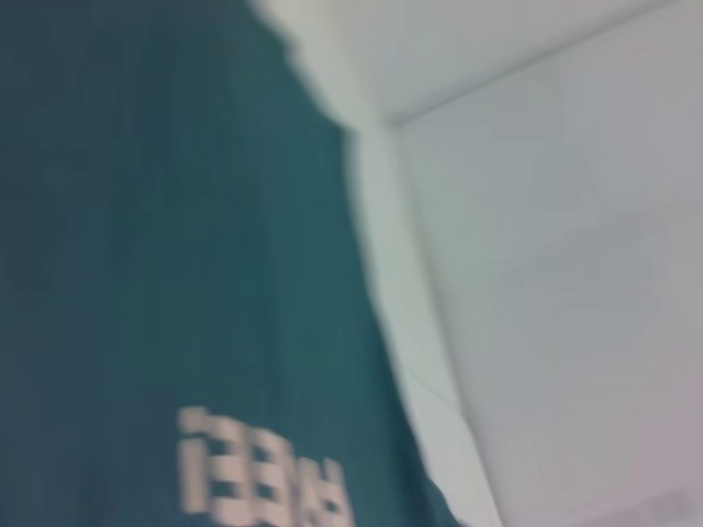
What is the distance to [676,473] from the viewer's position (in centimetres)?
79.3

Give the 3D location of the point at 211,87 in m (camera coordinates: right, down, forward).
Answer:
(-0.094, -0.128, 0.474)

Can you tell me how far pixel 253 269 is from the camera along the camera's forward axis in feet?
1.452

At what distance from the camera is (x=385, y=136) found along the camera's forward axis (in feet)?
3.550

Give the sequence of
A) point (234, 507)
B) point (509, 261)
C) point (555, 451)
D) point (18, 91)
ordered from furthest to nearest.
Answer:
point (509, 261) → point (555, 451) → point (234, 507) → point (18, 91)

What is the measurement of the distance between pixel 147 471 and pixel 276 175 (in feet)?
1.013

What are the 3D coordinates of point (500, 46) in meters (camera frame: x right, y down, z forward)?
(0.254, -0.363, 1.102)

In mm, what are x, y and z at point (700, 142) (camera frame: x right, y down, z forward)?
(494, -176, 939)

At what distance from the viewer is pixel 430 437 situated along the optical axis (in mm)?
701

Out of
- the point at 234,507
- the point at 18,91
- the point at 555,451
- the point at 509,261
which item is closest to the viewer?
the point at 18,91

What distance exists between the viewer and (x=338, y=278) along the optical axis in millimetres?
608

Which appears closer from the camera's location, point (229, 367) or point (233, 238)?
point (229, 367)

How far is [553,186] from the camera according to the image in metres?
1.017

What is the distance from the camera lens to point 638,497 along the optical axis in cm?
80.2

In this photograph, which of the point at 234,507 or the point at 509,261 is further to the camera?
the point at 509,261

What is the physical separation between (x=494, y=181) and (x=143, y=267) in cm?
82.4

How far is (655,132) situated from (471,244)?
304mm

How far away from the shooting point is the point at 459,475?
75.0 cm

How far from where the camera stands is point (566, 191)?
3.293 ft

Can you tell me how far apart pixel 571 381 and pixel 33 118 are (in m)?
0.773

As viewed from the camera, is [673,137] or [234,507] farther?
[673,137]

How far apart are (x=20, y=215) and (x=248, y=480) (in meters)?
0.176

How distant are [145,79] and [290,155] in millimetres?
217
